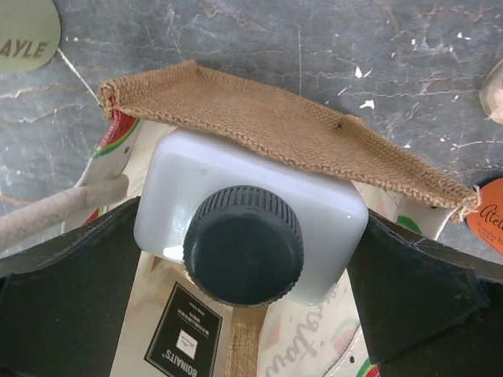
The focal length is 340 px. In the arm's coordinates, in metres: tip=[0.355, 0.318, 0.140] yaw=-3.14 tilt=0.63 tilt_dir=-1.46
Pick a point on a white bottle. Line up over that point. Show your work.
White bottle: pixel (224, 206)
Spot straight below the gripper: (239, 210)
Offset right in the picture ≈ 0.000 m
Offset up in the picture ≈ 0.022 m
Picture right, in the arm's axes = (cos(yaw), sin(yaw)) = (cos(-3.14), sin(-3.14)) = (-1.000, -0.002)
Picture up, in the arm's axes = (-sin(yaw), cos(yaw)) = (0.002, -1.000)
Move = offset right · picture right + offset up · picture up = 0.000 · (-1.000, -0.002) + 0.022 · (0.002, -1.000) = (0.000, -0.022) m
New position = tip + move = (0.355, 0.318) + (0.000, -0.022) = (0.355, 0.296) m
Distance to move = √(0.000² + (-0.022)²) = 0.022 m
Already lined up (within 0.02 m)? 0.022 ≥ 0.02, so no
